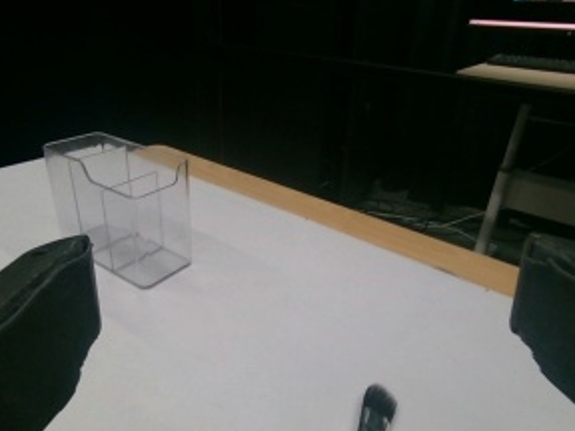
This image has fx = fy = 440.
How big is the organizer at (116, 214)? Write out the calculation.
Actual size ≈ 13.5 cm
Edge pixels: (114, 139), (122, 279)
Apparent size = √((122 − 114)² + (279 − 139)²) = 140 px
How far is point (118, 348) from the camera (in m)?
0.308
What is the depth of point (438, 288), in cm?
39.4
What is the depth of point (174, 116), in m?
1.505
